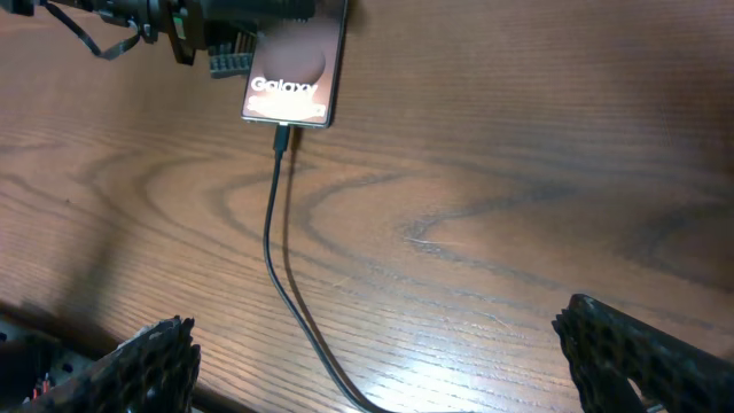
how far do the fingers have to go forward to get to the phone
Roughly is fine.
275 millimetres

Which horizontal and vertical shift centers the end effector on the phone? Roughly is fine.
left: 66 millimetres / up: 31 millimetres

